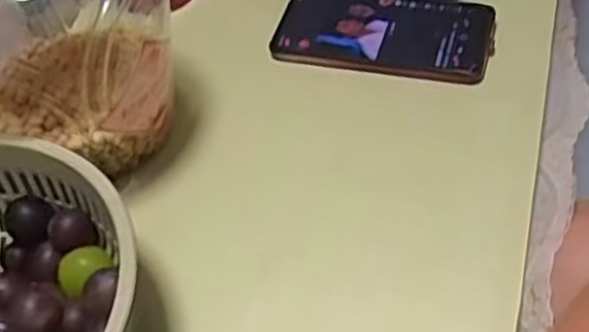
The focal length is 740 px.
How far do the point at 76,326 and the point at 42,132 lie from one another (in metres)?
0.131

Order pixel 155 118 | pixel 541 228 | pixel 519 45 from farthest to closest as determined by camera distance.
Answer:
pixel 519 45, pixel 155 118, pixel 541 228

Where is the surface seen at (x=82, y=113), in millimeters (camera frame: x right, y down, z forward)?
(-120, -32, 456)

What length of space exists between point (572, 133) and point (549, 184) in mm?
57

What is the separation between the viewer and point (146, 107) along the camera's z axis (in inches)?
19.10

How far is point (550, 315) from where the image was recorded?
0.410 metres

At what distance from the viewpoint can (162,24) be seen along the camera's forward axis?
486mm

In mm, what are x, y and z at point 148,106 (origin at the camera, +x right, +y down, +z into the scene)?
(-90, -39, 492)

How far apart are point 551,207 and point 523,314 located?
0.252ft

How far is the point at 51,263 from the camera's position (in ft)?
1.516

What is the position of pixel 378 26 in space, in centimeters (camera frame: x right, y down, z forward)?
(6.5, -10.7, 56.2)

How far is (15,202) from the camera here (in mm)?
473

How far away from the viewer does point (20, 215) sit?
1.531 feet

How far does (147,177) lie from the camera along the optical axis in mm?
525

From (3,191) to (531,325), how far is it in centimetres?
32.6

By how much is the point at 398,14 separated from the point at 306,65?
84mm

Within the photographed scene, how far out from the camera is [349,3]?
1.901ft

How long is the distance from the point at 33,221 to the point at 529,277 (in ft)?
0.961

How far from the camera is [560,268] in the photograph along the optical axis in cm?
41.7

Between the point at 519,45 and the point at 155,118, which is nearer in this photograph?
the point at 155,118

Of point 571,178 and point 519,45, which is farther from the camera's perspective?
point 519,45

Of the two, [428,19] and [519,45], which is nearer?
[428,19]

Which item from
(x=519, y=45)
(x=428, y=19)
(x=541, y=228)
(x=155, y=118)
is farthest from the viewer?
(x=519, y=45)
